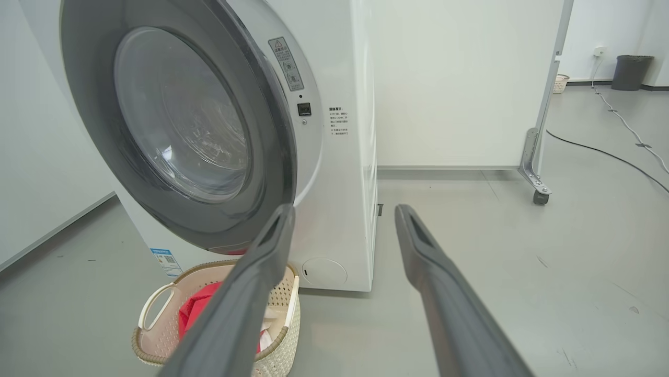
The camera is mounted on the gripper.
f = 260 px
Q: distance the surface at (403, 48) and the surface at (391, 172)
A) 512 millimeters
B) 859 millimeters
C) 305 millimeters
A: A) 512 millimeters
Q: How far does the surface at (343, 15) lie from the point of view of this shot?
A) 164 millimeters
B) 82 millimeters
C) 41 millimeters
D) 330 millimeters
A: D) 330 millimeters
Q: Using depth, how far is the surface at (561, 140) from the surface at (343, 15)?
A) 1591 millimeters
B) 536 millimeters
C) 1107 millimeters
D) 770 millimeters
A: A) 1591 millimeters
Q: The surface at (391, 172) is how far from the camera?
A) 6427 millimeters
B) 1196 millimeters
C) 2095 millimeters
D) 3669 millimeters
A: B) 1196 millimeters
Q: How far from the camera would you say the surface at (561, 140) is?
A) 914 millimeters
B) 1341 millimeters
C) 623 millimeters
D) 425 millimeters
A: B) 1341 millimeters
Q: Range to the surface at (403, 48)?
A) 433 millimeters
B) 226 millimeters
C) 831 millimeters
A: C) 831 millimeters
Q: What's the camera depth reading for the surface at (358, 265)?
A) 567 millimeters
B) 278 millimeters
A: A) 567 millimeters
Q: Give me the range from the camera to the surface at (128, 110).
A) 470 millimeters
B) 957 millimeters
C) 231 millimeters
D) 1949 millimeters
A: A) 470 millimeters
